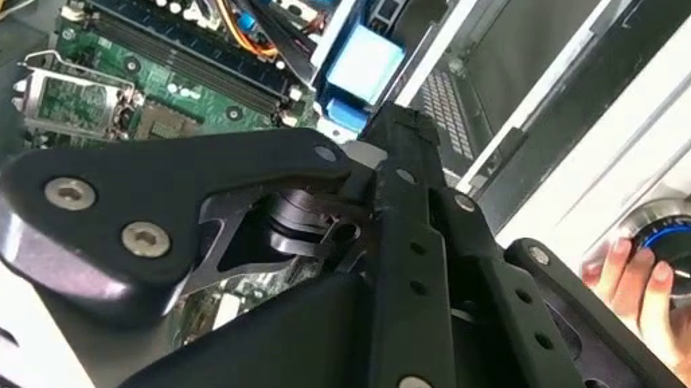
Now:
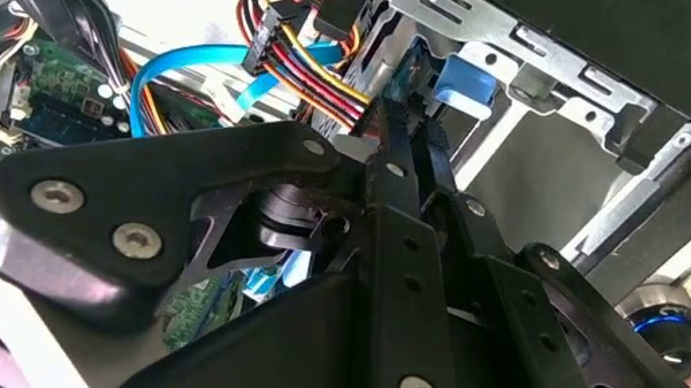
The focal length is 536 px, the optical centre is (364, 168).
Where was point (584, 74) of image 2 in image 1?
out of view
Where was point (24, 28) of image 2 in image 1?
out of view
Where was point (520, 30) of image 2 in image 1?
out of view
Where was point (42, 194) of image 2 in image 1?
on the gripper
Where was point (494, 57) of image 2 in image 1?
out of view
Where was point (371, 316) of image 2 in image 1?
on the gripper
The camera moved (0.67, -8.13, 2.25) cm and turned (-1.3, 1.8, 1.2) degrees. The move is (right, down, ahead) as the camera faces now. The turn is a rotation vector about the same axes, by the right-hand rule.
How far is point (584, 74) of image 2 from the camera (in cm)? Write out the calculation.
Match in image 1: out of view, so can't triangulate
Depth by eye ≈ 13.5 cm
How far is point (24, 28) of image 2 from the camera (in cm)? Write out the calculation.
Match in image 1: out of view, so can't triangulate
Depth by eye ≈ 25.9 cm
